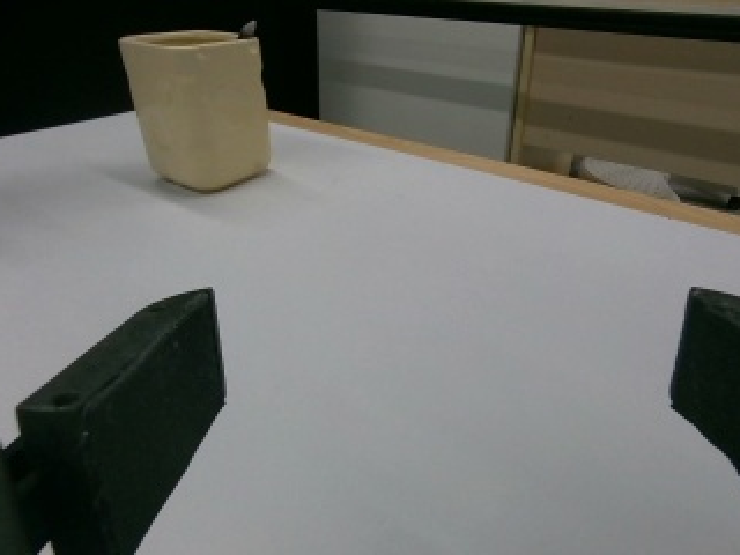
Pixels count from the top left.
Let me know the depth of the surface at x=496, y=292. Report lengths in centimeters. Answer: Looks like 28.4 centimeters.
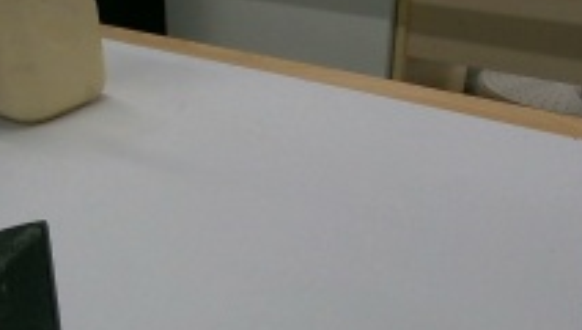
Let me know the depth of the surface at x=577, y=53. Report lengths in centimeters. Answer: Looks like 137.3 centimeters.
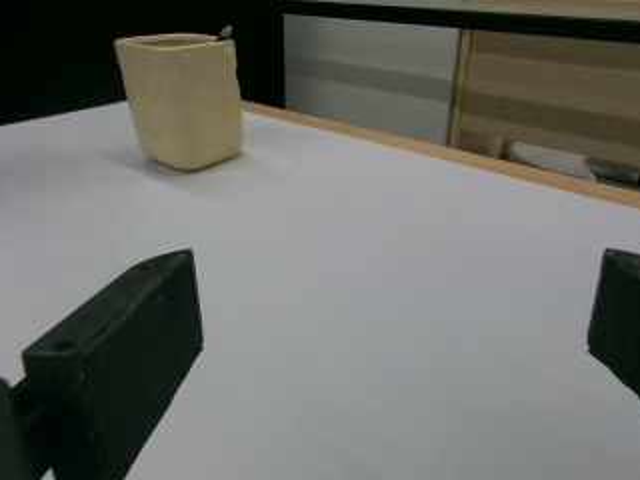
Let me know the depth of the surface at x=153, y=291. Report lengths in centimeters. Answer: Looks like 8.0 centimeters.
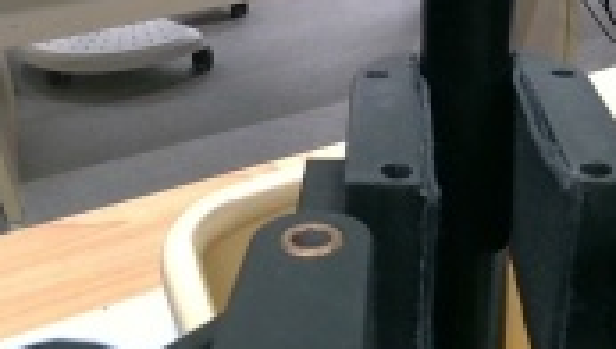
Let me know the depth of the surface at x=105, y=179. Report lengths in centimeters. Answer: Looks like 156.2 centimeters.
